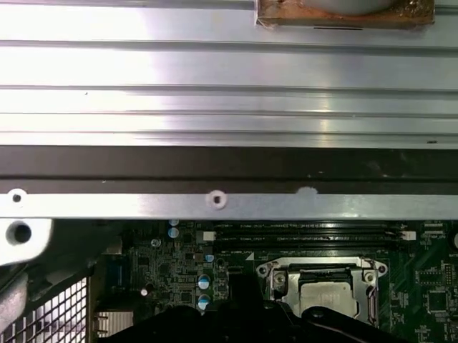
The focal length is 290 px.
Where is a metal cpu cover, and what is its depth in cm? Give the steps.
Position in the image: (339, 284)
Endpoints: (267, 279), (377, 292)
Size in the image = sqrt((377 - 267)^2 + (292 - 279)^2) = 111 px
Actual size ≈ 8.5 cm
Depth = focal length * actual size / size in the image = 290 * 8.5 / 111 = 22.2 cm
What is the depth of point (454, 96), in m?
0.262
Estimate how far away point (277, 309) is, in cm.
10.7
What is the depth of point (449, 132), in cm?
26.3
